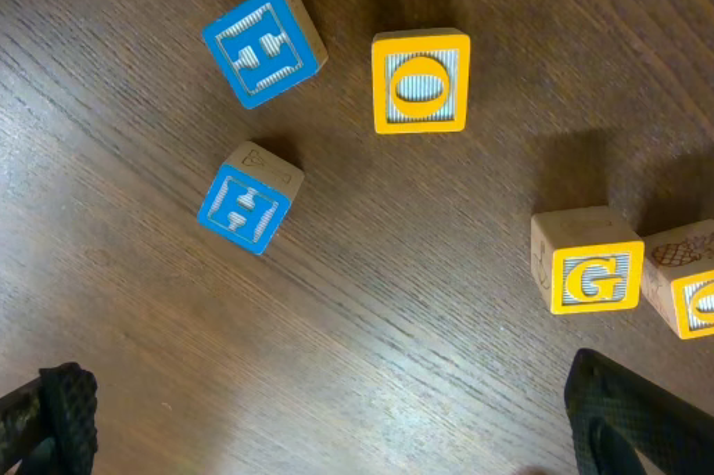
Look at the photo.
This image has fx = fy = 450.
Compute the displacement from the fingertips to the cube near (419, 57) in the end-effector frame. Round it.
right: 3 centimeters / up: 6 centimeters / forward: 8 centimeters
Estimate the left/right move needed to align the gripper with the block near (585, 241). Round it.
right: 10 centimeters
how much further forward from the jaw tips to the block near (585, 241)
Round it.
around 7 centimeters
